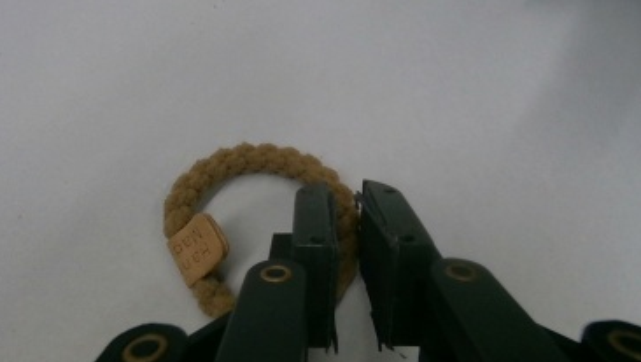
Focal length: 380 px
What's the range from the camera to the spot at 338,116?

Around 13.2 centimeters.

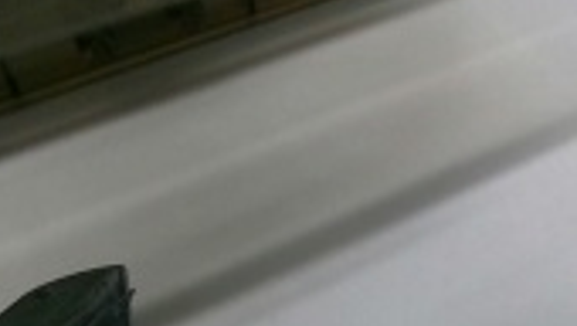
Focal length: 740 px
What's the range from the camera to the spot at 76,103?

Around 22.3 centimeters.

